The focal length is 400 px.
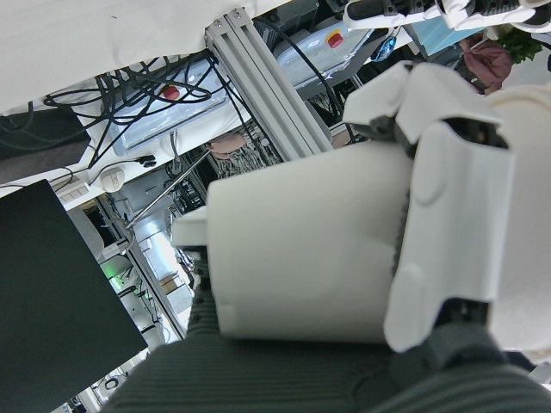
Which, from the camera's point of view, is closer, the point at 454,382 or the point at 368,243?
the point at 454,382

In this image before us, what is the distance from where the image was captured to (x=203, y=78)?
2.324ft

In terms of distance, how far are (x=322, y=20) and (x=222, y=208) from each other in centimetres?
81.2

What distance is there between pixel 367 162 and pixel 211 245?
1.93 inches

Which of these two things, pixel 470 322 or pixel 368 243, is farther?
pixel 368 243

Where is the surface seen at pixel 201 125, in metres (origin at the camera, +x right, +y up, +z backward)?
(-0.183, 0.205, -0.970)

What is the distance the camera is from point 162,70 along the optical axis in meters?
0.650

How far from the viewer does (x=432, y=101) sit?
0.284 feet

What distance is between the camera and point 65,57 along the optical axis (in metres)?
0.466

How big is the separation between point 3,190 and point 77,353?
401mm

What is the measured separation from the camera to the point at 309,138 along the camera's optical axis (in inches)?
21.81

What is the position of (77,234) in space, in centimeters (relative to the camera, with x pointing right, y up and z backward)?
(-30.3, -3.8, -60.9)

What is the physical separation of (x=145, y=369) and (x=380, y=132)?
0.274 feet

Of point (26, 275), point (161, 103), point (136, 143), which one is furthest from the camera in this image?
point (136, 143)

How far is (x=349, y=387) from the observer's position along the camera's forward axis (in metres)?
0.084

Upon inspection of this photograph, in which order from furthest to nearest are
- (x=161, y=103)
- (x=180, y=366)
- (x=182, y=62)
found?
(x=161, y=103), (x=182, y=62), (x=180, y=366)

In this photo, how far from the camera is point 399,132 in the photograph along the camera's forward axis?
100mm

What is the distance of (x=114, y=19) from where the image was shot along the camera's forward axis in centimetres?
45.5

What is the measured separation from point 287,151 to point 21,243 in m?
0.413

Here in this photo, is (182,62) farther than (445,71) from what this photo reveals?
Yes

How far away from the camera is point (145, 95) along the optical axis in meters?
0.689

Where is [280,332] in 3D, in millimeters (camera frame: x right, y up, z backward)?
(1, -33, -106)

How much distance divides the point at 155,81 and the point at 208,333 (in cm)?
58.6
